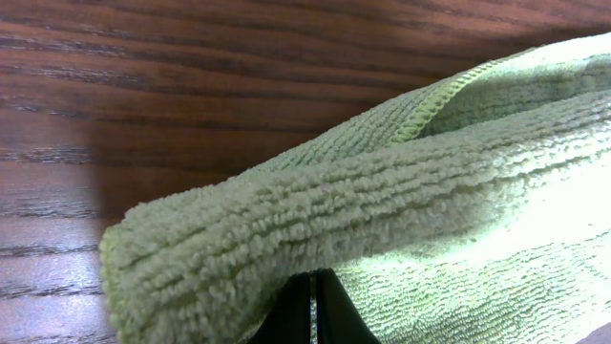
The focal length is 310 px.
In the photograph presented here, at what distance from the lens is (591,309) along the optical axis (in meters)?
0.138

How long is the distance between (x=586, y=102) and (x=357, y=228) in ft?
0.312

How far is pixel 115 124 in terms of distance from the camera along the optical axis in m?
0.073

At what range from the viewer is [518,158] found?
8.7 cm

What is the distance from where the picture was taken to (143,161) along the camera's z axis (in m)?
0.076

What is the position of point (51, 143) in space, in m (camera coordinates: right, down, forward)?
(-0.058, -0.007, 0.069)

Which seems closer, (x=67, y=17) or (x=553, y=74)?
(x=67, y=17)

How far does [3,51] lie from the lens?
63 millimetres

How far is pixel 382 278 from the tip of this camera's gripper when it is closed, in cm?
2.5

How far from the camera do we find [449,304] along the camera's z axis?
0.112m

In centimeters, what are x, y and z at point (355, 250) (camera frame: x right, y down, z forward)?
(1.2, 1.9, 7.6)

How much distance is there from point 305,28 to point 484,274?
4.26 inches

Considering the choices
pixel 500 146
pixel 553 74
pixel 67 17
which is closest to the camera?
pixel 67 17

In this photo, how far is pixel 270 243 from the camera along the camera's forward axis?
0.071 metres

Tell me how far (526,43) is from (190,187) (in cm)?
12.6

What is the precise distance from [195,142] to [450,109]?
80 millimetres

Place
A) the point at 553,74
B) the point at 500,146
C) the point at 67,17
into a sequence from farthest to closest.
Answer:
the point at 553,74 > the point at 500,146 > the point at 67,17

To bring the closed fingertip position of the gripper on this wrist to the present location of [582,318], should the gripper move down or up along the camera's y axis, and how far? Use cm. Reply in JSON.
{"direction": "down", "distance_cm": 3.1}

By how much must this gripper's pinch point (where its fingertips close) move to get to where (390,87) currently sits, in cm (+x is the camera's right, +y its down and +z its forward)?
(2.7, -6.0, 0.1)

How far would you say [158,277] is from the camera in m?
0.065

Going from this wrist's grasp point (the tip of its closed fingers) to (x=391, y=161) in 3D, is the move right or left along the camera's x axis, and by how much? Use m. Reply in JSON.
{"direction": "right", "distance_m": 0.023}

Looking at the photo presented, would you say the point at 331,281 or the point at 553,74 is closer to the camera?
the point at 331,281

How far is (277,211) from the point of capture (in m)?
0.073

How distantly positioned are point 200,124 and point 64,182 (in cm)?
3.4

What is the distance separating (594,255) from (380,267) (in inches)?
4.47

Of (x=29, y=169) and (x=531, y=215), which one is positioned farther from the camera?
(x=531, y=215)

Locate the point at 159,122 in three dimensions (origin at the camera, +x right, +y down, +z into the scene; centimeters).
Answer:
(-3.6, -1.2, 7.6)
